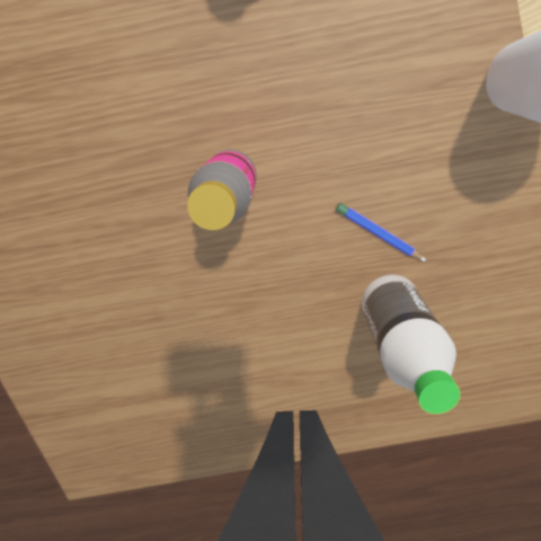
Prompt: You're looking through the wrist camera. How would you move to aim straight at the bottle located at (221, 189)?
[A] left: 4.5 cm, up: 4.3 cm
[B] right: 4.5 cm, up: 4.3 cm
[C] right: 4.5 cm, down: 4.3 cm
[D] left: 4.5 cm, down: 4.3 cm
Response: A

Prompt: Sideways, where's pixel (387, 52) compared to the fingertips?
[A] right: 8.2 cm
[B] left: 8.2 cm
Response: A

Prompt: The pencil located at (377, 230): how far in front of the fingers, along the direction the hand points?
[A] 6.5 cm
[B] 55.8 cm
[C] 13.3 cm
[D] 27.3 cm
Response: D

